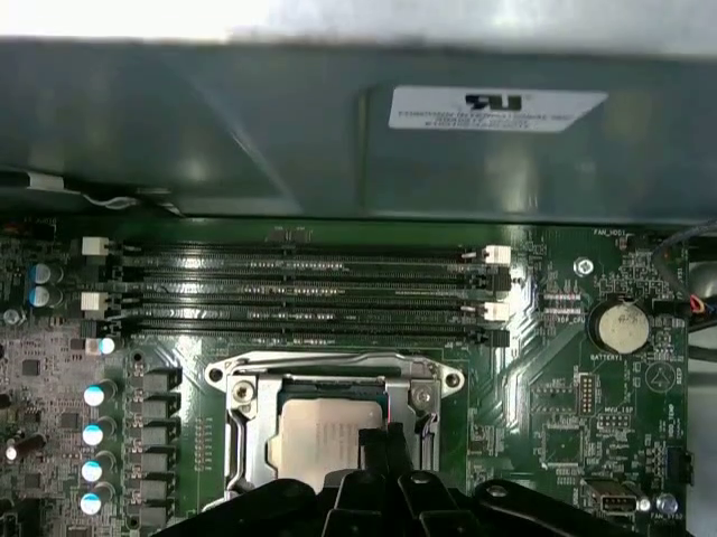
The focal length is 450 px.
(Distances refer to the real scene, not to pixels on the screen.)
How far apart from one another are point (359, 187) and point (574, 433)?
0.135 m

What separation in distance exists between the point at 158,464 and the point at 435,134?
16.1cm

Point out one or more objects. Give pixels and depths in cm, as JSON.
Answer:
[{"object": "coin battery", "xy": [621, 328], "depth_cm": 17.2}, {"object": "case wall", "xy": [224, 122], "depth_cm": 7.9}, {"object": "cpu cover", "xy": [326, 377], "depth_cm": 17.0}]

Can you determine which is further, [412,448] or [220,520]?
[412,448]

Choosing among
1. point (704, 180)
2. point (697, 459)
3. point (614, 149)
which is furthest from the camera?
point (697, 459)

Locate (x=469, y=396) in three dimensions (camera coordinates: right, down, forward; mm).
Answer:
(45, 49, 177)

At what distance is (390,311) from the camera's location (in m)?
0.176

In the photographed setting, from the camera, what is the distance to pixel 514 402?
177 millimetres

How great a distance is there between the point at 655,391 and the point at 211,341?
18.0 centimetres

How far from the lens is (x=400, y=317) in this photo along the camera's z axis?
6.91 inches

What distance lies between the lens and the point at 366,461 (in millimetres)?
130

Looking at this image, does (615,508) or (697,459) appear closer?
(615,508)

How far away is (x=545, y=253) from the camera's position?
179mm

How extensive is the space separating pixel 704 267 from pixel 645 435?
0.079 meters

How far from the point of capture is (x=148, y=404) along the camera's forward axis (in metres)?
0.169

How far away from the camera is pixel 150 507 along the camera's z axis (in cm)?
17.0

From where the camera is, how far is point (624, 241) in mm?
179

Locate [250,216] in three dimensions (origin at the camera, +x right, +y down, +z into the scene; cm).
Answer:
(-4.2, -2.3, 17.8)
